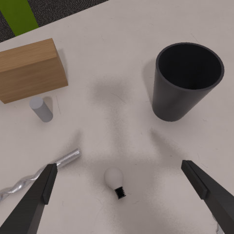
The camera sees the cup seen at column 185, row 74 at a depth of 270 mm.
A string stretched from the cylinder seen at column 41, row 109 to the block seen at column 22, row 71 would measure 67 mm.
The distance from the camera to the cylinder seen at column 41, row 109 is 259 mm.
